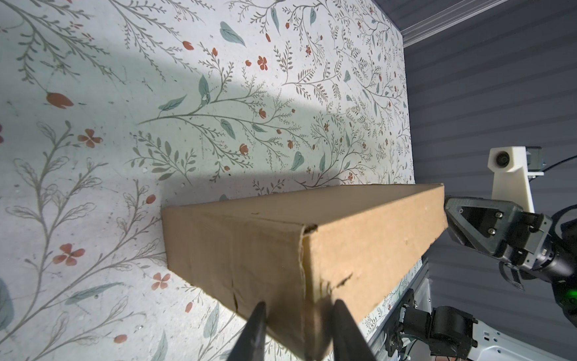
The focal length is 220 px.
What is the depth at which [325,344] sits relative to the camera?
0.09 m

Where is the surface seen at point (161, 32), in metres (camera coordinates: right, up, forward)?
(-0.111, 0.122, 0.205)

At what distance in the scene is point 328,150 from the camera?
0.38 meters

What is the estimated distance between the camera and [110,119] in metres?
0.18

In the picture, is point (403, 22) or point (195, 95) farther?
point (403, 22)

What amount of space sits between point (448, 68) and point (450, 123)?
0.537 feet

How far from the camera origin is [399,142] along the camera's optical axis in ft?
2.05

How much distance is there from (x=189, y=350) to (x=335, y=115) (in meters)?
0.36

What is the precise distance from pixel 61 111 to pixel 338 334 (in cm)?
21.1

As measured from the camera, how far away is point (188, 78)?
0.22m

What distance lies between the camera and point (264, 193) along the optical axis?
274 millimetres

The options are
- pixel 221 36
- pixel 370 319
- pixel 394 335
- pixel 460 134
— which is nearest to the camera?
pixel 221 36

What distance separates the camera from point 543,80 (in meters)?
0.55

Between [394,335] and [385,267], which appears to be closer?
[385,267]

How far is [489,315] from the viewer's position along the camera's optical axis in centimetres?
66.4

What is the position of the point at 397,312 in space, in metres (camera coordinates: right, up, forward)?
(0.268, -0.302, 0.524)

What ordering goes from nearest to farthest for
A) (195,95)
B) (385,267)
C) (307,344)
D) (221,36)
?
1. (307,344)
2. (385,267)
3. (195,95)
4. (221,36)

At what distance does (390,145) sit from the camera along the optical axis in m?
0.58

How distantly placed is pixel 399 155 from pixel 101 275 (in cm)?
65.8

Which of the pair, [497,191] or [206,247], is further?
[497,191]

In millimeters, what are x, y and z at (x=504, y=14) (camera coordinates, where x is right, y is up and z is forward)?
(597, 427, 596)

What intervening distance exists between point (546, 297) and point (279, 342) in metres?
0.90

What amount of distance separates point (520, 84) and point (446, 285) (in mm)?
616
